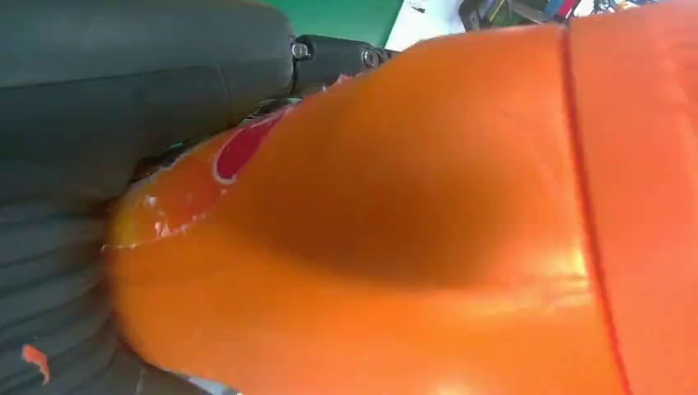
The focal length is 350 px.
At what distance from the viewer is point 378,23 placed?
0.593m

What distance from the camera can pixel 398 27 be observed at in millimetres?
658
